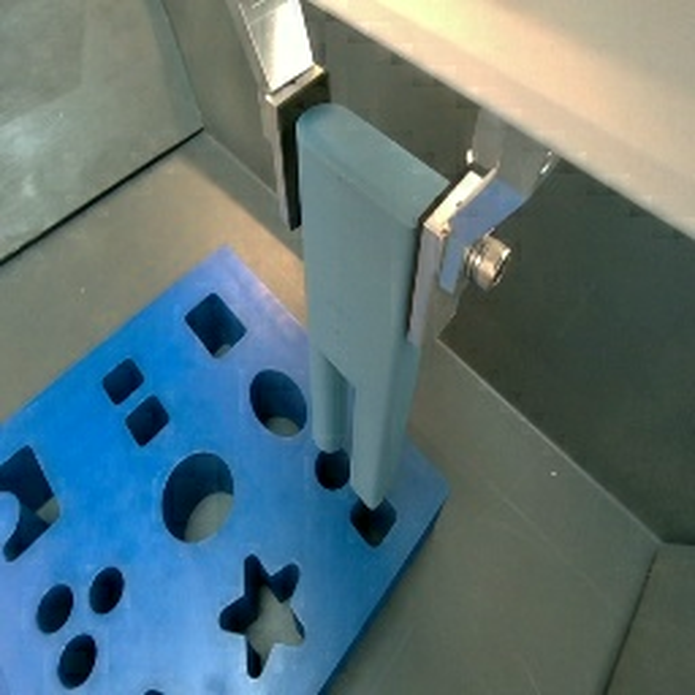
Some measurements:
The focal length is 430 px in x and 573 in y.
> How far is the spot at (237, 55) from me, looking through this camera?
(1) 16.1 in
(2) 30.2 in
1
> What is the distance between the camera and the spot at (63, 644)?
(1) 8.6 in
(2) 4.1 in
1
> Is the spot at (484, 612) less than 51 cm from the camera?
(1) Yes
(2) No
1
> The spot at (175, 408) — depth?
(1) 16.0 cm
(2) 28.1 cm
2
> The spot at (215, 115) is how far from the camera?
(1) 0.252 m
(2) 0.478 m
2
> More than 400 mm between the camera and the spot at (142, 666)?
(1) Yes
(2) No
2
